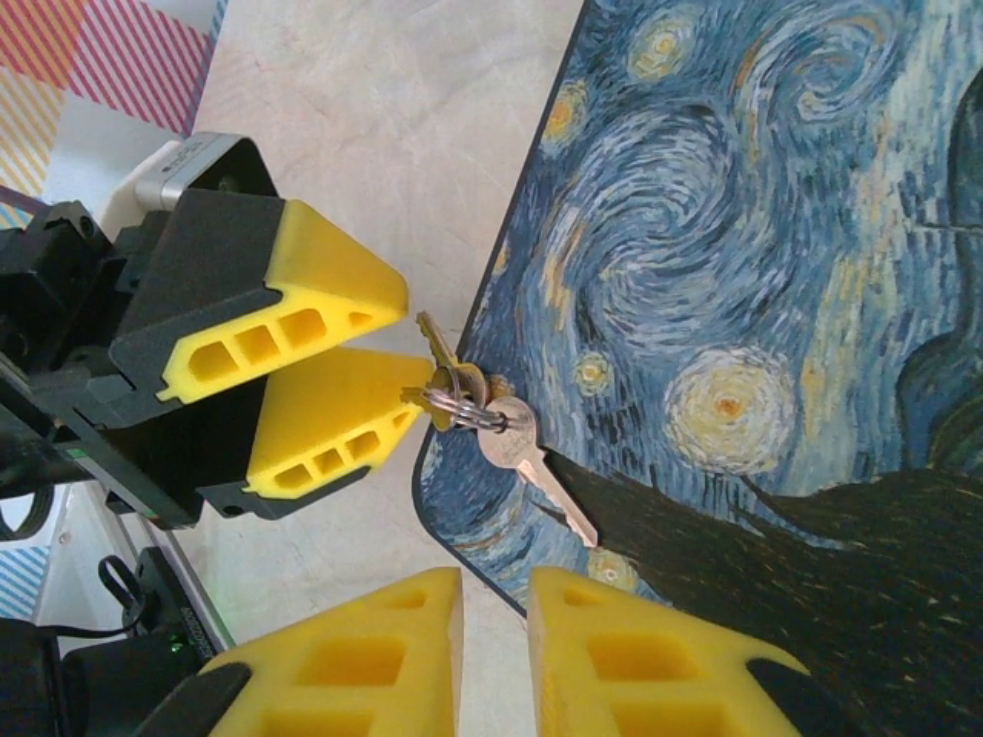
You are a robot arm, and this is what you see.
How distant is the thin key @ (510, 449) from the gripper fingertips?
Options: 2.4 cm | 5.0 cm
5.0 cm
